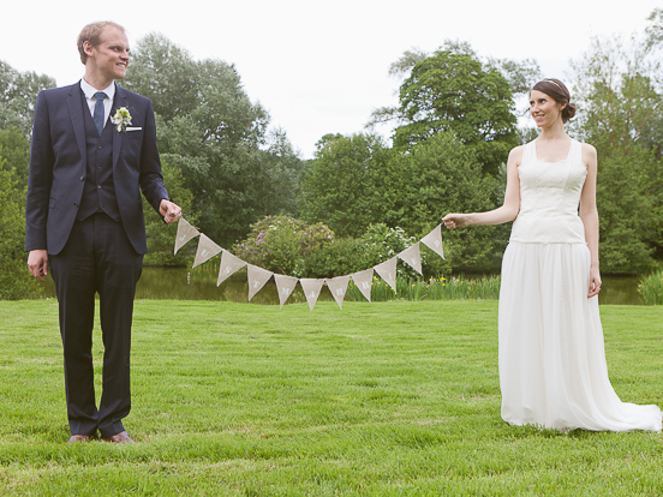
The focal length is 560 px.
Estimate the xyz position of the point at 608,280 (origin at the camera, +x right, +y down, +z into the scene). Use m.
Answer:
(13.02, 1.50, 26.74)

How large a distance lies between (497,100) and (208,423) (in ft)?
106

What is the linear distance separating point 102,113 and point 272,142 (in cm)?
2977

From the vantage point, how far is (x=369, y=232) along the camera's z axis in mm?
21655

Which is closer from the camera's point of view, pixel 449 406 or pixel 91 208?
pixel 91 208

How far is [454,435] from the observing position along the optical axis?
366cm

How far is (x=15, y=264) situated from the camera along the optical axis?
55.9 feet

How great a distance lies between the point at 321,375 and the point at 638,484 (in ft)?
11.1

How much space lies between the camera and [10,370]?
5.37m

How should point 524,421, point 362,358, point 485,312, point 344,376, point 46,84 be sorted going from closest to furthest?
1. point 524,421
2. point 344,376
3. point 362,358
4. point 485,312
5. point 46,84

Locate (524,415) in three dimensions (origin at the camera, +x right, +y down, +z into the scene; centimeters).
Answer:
(132, 115, 389)

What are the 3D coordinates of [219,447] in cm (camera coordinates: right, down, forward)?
(-66, 117, 330)

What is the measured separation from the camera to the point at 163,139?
29952mm

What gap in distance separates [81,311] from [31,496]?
1131mm

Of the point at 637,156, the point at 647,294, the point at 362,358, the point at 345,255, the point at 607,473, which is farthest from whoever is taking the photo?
the point at 637,156

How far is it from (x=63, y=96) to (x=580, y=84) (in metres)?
31.4

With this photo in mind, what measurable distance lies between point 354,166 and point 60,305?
26695mm

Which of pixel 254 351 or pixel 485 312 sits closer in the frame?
pixel 254 351

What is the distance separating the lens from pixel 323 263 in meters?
21.5

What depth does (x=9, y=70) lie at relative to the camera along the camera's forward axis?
35.1 metres

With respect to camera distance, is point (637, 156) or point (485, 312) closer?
point (485, 312)

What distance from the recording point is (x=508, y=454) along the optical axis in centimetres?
323

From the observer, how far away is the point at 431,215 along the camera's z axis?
2800 centimetres
